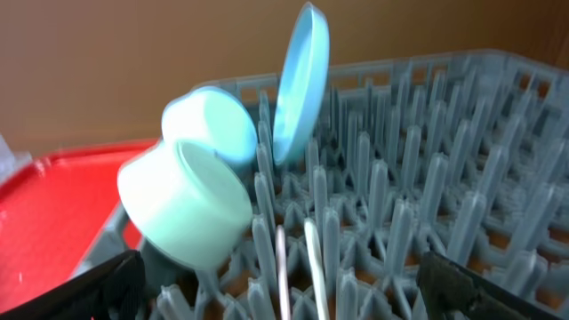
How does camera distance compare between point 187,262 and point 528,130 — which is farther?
point 528,130

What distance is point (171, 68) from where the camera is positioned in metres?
0.573

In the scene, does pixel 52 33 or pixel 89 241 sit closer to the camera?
pixel 89 241

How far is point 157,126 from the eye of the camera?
0.605 meters

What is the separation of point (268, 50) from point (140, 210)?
17.20 inches

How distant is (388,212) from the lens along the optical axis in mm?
302

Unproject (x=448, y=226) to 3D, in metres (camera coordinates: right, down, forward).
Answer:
(0.163, 0.065, 0.280)

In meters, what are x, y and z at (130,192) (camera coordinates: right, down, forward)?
(-0.107, 0.024, 0.203)

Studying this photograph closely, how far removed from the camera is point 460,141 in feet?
0.993

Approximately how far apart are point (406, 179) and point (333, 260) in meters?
0.148

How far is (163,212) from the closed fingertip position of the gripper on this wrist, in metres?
0.131

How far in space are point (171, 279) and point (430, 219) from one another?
0.252 m

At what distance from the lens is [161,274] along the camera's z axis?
9.77 inches

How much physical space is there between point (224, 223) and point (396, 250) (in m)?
0.137

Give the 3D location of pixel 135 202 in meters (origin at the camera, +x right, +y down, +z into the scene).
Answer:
(-0.102, 0.030, 0.200)

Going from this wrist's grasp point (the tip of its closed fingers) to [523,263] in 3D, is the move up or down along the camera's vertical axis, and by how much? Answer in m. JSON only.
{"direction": "down", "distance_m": 0.025}

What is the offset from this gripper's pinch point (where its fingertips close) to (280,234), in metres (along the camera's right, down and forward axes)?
(-0.001, 0.037, 0.182)

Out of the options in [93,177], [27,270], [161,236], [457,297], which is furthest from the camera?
[93,177]

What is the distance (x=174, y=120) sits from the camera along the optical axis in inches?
12.29

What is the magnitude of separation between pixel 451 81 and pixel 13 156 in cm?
78.6

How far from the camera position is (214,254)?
22.2 cm

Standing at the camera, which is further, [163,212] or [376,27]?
[376,27]

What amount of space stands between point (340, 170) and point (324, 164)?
0.92 inches

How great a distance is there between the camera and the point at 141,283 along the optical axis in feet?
0.306

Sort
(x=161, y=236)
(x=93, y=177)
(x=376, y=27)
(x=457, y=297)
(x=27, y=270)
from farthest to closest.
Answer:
1. (x=376, y=27)
2. (x=93, y=177)
3. (x=27, y=270)
4. (x=161, y=236)
5. (x=457, y=297)

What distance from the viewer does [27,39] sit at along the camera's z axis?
0.547 m

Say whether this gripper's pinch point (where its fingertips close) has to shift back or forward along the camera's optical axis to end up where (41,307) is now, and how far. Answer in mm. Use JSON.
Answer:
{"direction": "back", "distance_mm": 36}
